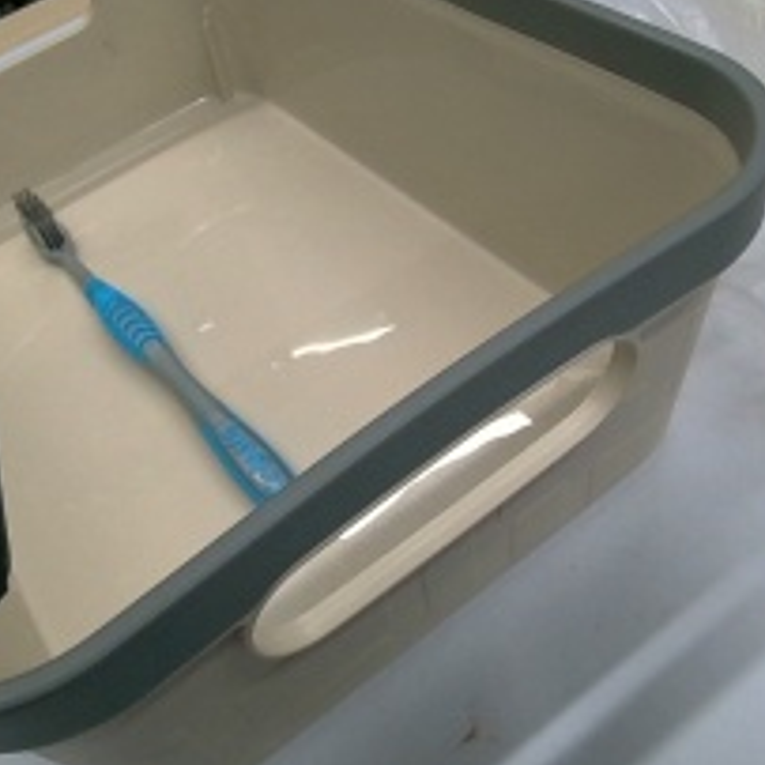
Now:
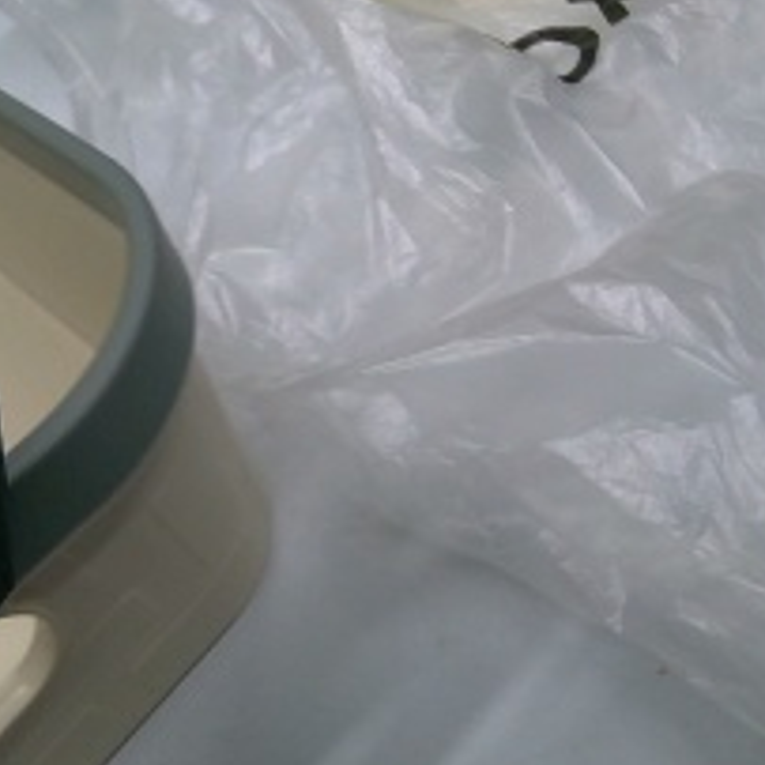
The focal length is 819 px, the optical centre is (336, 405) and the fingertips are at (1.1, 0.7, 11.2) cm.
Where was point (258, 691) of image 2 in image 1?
[658, 522]
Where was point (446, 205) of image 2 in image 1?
out of view
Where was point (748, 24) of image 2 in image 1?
out of view
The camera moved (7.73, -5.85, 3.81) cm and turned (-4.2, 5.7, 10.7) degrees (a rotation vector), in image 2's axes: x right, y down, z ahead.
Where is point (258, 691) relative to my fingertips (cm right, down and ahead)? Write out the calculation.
Same point in image 1: (658, 522)
Lens distortion: small
Corrected for the turn = (658, 522) rotated by (4.2, -5.7, -10.7) degrees = (576, 407)
Parallax in x = 576 − 258 = 318 px
Pixels from centre = 576 − 336 = 240 px
Depth = (focal length × move right − pixels from centre × move ahead) / parallax = (819 × 7.73 − 240 × 3.81) / 318 = (6330.87 − 914.4) / 318 = 5416.47 / 318 = 17.0 cm
Right of the camera = (x − centre x) × depth / focal length = (258 − 336) × 17.0 / 819 = -1.6 cm
Down from the camera = (y − centre y) × depth / focal length = (691 − 405) × 17.0 / 819 = 5.9 cm
From the fingertips = (right, down, depth) − fingertips = (-1.6, 5.9, 17.0) − (1.1, 0.7, 11.2) = (-2.7, 5.2, 5.8) cm
Would the fingertips close on that exact spot? no
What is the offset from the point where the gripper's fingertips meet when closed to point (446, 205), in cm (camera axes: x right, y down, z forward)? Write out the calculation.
Same point in image 1: out of view, so can't triangulate
Depth ≈ 22.2 cm
Right of the camera = (x − centre x) × depth / focal length = (446 − 336) × 22.2 / 819 = 3.0 cm
Down from the camera = (y − centre y) × depth / focal length = (205 − 405) × 22.2 / 819 = -5.4 cm
From the fingertips = (right, down, depth) − fingertips = (3.0, -5.4, 22.2) − (1.1, 0.7, 11.2) = (1.9, -6.1, 11.0) cm
Would the fingertips close on that exact spot? no
